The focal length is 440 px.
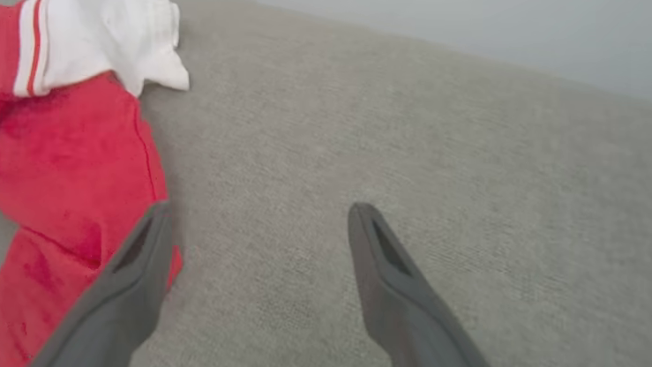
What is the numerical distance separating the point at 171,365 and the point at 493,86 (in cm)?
26.8

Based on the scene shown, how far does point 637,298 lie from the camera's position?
0.232 metres

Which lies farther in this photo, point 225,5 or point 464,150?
point 225,5

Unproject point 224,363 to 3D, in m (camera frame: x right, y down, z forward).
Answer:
(-0.046, 0.081, 0.201)

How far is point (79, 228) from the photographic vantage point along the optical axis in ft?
0.677

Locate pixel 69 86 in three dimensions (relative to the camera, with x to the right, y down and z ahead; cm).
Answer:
(-16.4, -6.1, 25.3)

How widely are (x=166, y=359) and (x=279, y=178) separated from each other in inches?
4.33

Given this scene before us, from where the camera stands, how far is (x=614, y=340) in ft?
0.721

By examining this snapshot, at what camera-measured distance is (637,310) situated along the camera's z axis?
0.751 feet

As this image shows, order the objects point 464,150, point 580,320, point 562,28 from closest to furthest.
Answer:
point 580,320
point 464,150
point 562,28

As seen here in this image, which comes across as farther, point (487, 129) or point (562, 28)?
point (562, 28)

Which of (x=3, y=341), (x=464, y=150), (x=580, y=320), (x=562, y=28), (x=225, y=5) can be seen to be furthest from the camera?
(x=562, y=28)

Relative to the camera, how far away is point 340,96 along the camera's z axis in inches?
11.75

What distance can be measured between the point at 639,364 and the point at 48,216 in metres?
0.285

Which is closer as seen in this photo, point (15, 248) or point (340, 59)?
point (15, 248)

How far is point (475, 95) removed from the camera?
309mm

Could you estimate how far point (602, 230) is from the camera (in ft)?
0.824

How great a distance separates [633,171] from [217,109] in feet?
0.828

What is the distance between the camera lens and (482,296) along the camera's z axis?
225 mm

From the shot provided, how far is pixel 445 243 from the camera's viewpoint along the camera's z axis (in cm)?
23.9

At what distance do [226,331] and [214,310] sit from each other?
12 mm

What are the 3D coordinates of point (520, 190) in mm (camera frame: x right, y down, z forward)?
(106, 3, 262)

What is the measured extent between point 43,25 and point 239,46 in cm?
14.0
